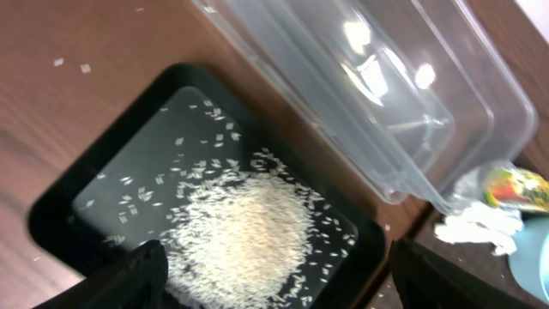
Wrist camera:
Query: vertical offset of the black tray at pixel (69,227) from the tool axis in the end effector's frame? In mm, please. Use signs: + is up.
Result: -91
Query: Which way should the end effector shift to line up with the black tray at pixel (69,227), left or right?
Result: left
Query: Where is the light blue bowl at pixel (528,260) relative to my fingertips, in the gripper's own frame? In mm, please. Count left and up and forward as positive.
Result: (-308, -191, 176)
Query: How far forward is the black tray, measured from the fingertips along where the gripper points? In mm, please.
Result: 118
